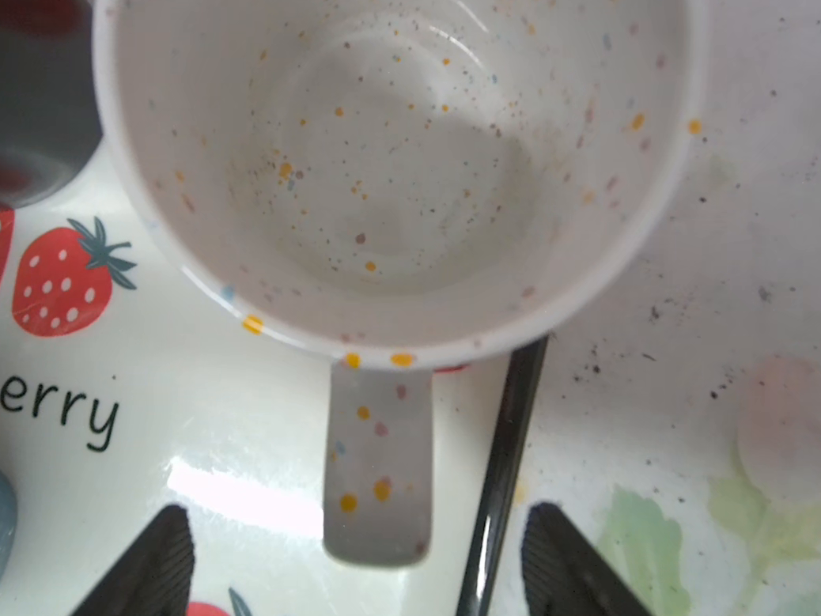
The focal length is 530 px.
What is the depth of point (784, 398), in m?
0.168
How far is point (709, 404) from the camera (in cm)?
16.9
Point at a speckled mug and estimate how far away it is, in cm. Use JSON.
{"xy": [395, 58], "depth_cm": 16.6}
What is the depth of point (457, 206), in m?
0.163
